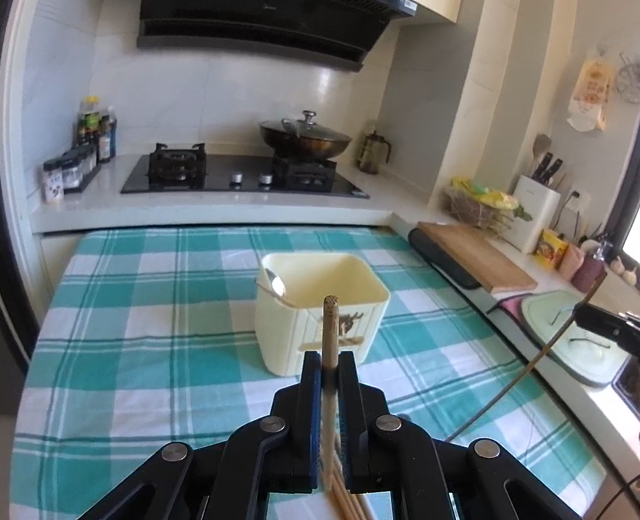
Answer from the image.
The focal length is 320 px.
How much distance separates the camera from the spot at pixel 350,75 in inches?
=> approximately 48.1 in
Distance from camera: which is greater, the spot at pixel 391,133 or the spot at pixel 157,125?
=> the spot at pixel 391,133
Distance from the spot at pixel 391,133 to the spot at pixel 350,75 in inches?
=> approximately 12.7 in
How far is the spot at pixel 381,70 beyond the spot at pixel 402,267 as seen from the camera in inches?
=> approximately 19.0 in
What's the camera depth reading for the spot at pixel 220,148 in inches?
=> approximately 47.1 in
What is the distance between the camera and the spot at pixel 104,418 in inches?
=> approximately 11.2 in
What distance separates the spot at pixel 220,148 from the spot at pixel 104,418 in inches?
=> approximately 44.3 in
